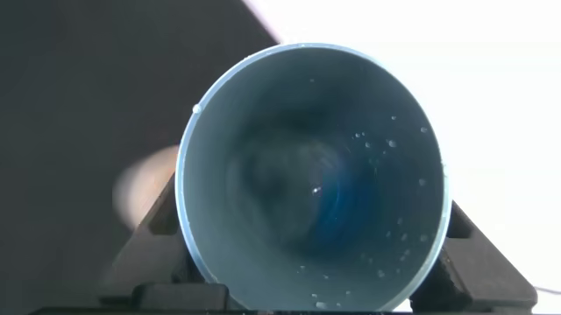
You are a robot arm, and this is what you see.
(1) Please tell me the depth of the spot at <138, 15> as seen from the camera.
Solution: About 28.8 centimeters.
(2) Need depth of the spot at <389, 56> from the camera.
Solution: Roughly 43.5 centimeters from the viewpoint.
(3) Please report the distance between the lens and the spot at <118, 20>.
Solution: 27.6 centimeters from the camera.
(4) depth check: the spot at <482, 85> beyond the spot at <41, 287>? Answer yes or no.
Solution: Yes.
